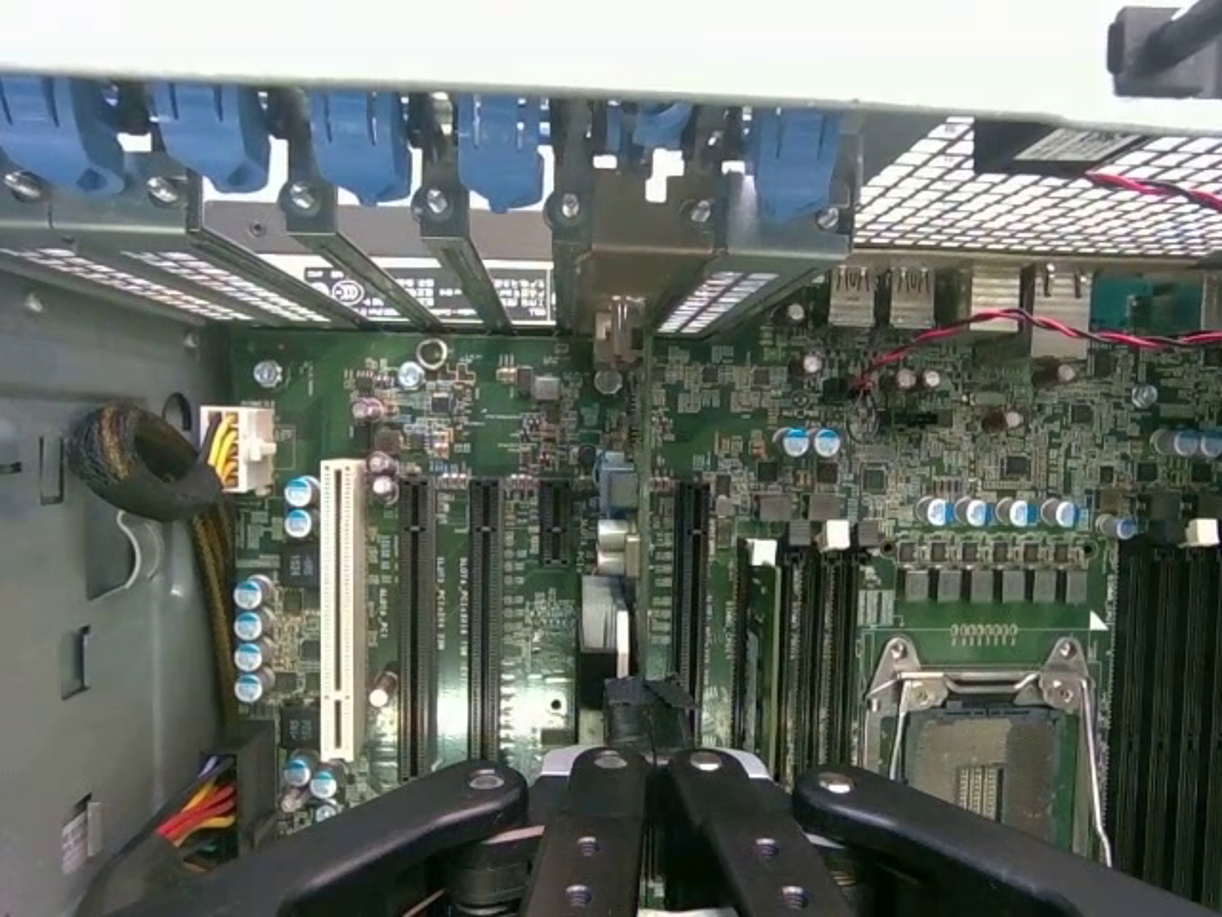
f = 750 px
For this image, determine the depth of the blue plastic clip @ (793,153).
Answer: 10.4 cm.
